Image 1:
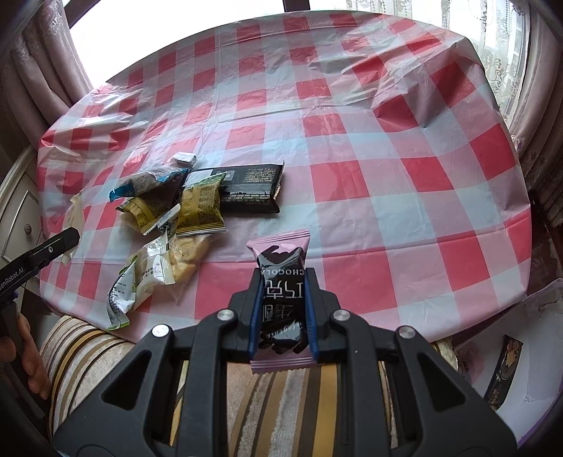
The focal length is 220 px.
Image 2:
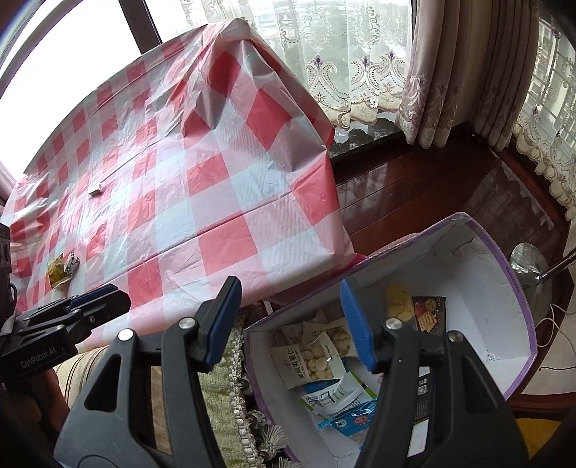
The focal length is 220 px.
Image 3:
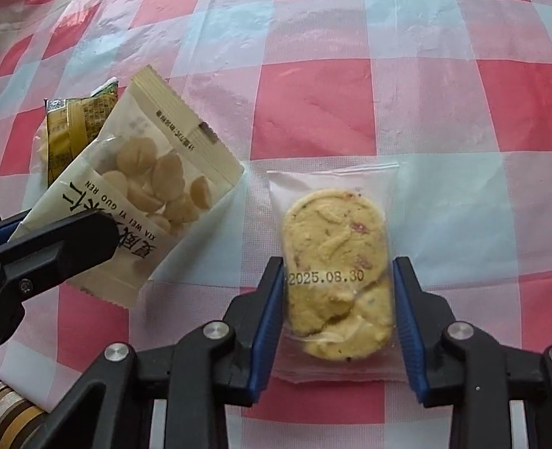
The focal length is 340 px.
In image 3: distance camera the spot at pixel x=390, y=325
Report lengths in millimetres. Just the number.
104
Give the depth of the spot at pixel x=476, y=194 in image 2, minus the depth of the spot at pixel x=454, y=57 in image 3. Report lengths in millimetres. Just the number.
762
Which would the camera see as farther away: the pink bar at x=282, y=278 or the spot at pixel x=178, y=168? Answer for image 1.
spot at pixel x=178, y=168
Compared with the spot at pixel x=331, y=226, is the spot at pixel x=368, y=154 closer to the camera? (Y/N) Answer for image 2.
N
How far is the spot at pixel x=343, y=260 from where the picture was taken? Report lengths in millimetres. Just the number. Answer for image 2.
199
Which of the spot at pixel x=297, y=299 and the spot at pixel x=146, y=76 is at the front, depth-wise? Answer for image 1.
spot at pixel x=297, y=299
